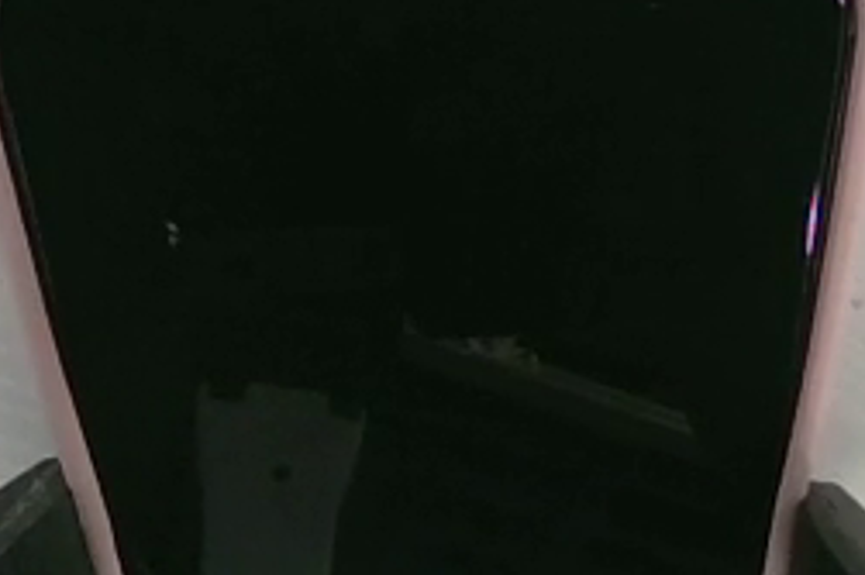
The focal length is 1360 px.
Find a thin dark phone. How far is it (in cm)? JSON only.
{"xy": [418, 211], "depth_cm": 11.7}
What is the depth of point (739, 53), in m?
0.11
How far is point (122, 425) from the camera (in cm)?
13.0
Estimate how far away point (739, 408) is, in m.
0.13
